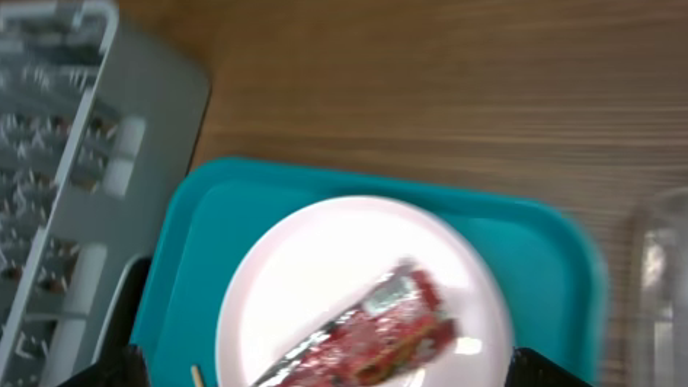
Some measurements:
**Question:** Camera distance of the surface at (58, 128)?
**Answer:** around 41.8 centimetres

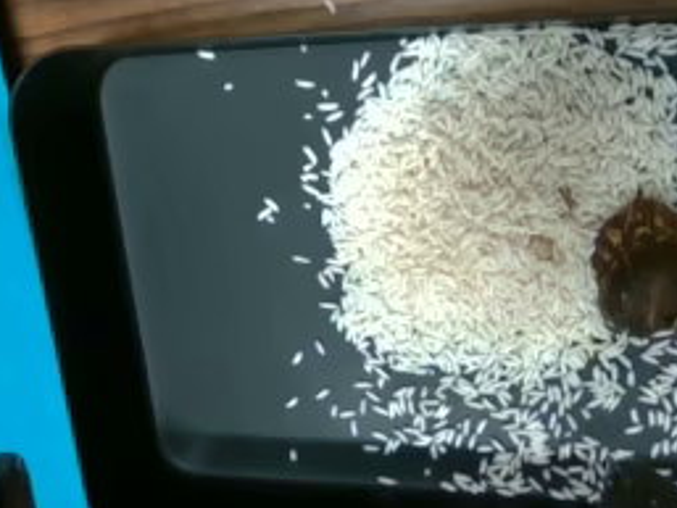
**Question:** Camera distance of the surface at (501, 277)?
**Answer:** around 28.1 centimetres

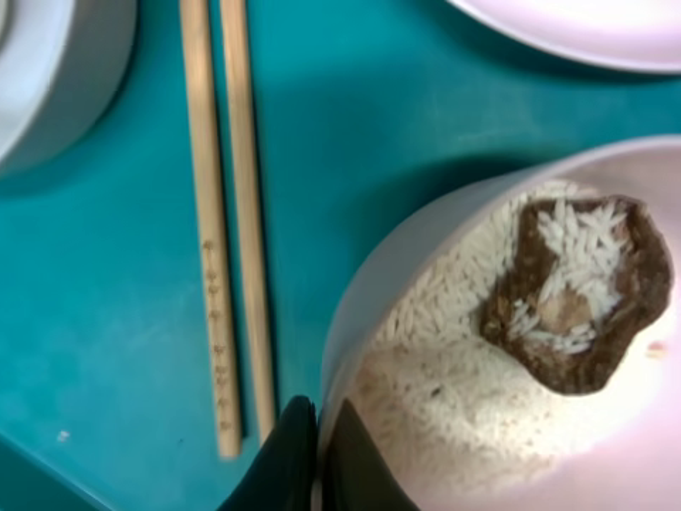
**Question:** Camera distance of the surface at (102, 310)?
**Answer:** around 14.6 centimetres

